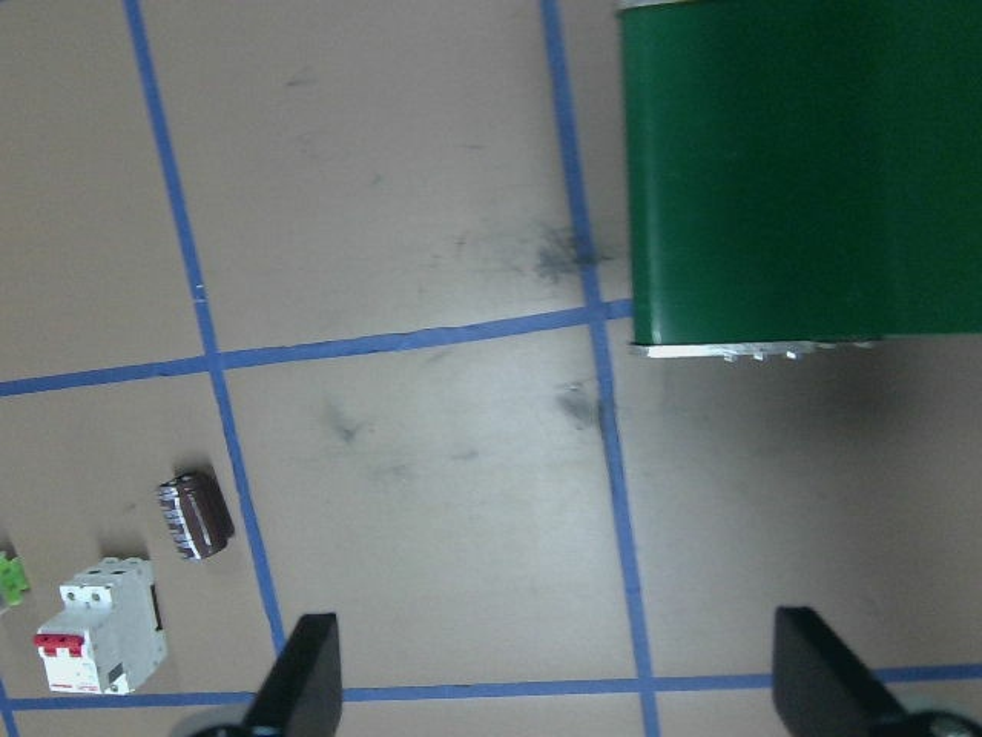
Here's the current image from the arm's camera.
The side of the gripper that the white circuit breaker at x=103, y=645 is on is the left.
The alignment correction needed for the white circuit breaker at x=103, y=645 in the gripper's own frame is 25.4 centimeters to the left and 14.0 centimeters down.
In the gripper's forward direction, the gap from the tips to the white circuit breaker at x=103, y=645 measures 26.2 centimeters.
